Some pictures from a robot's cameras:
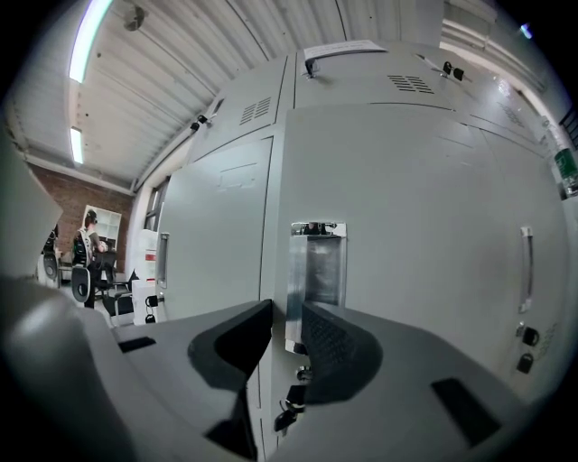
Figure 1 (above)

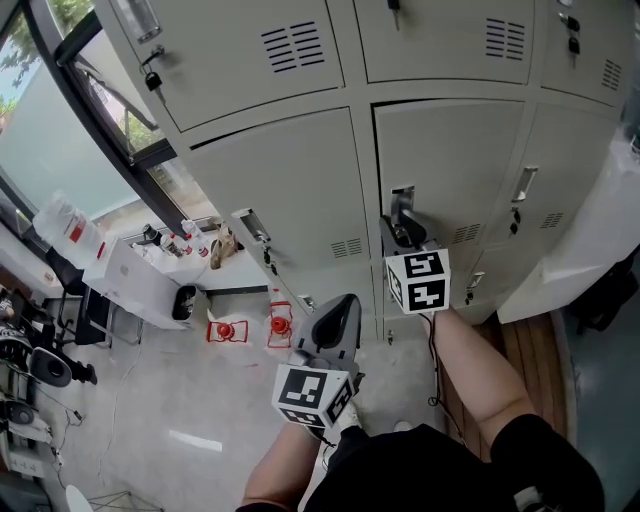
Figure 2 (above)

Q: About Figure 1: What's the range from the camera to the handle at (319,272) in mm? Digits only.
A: 118
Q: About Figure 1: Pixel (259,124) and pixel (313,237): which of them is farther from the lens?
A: pixel (259,124)
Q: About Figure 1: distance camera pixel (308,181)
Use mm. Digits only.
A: 134
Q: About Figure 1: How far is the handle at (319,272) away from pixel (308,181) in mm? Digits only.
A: 89
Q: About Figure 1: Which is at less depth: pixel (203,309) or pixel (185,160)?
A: pixel (203,309)
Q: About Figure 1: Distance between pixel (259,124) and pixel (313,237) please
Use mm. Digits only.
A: 216
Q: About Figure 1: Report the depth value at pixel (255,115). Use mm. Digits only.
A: 208
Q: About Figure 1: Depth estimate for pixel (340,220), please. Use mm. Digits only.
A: 122
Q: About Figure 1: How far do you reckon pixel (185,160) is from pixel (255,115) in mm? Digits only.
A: 233
